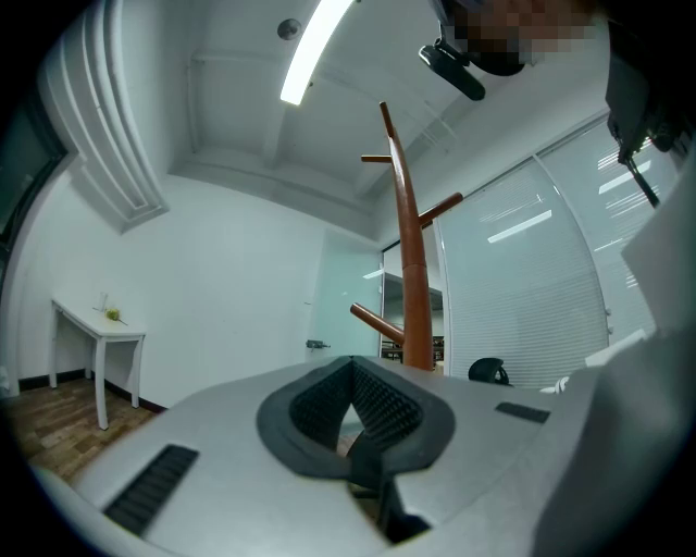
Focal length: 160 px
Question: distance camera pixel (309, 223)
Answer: It's 1.937m away.

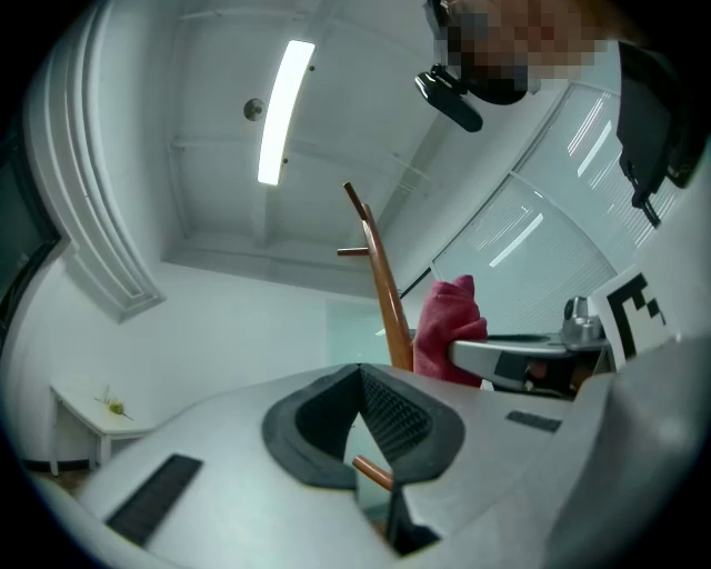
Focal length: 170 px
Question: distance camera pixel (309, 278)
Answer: It's 2.263m away.

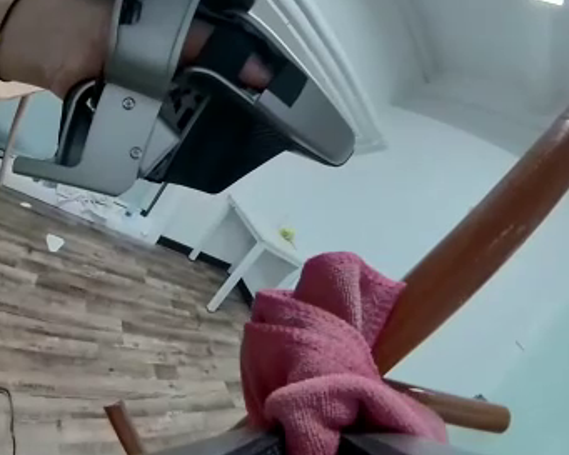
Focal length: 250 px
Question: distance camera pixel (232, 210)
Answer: It's 2.440m away.

